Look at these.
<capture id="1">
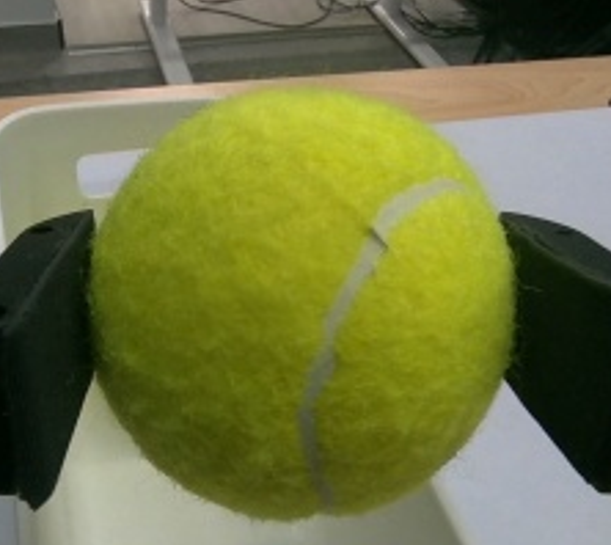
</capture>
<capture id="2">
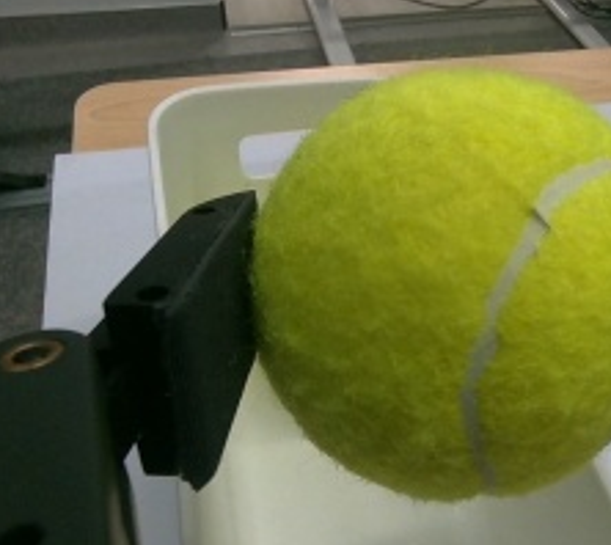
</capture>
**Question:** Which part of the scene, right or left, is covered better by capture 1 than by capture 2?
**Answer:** right

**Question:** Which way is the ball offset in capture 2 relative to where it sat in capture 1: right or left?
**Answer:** right

